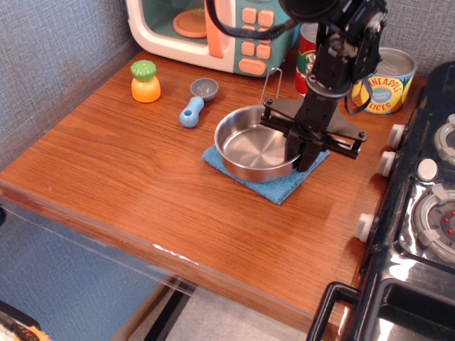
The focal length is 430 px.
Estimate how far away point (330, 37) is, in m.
0.370
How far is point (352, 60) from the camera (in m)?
0.349
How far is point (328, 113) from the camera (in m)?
0.390
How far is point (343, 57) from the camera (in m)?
0.346
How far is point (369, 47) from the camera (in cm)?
33.3
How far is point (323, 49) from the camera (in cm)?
35.4
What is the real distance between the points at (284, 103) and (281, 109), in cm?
1.1
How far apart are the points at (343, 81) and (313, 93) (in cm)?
2.7
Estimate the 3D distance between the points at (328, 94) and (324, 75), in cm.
1.7
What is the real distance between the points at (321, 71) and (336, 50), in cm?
2.3
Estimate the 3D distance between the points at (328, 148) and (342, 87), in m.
0.075
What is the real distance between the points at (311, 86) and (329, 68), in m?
0.022
